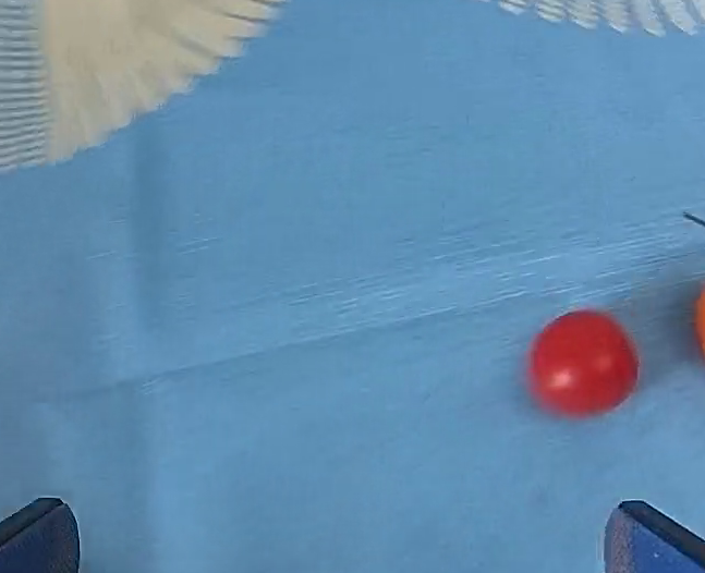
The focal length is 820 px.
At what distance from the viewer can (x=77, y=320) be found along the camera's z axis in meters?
0.264

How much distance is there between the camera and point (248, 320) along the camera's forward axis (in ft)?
0.843

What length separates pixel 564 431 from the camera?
22.3 centimetres

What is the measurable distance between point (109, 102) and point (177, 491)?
17.1cm

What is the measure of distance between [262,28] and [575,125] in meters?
0.140

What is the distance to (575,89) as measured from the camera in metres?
0.295

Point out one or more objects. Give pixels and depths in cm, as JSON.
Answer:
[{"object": "blue cloth", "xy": [259, 293], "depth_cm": 26.2}, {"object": "red fruit", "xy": [584, 364], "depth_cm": 21.4}]

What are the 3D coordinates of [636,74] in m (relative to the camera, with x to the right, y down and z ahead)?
(0.110, -0.083, 0.295)

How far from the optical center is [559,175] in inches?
10.78

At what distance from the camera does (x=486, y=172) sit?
0.278 metres

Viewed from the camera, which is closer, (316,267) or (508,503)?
(508,503)

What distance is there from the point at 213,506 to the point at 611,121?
193 millimetres

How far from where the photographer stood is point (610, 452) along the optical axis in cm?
21.8

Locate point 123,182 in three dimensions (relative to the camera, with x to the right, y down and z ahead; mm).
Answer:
(-86, -39, 296)

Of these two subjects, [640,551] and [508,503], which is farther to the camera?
[508,503]

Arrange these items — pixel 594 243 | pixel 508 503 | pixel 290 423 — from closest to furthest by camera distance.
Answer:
pixel 508 503
pixel 290 423
pixel 594 243

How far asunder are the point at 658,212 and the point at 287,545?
161mm

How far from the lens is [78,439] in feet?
0.789
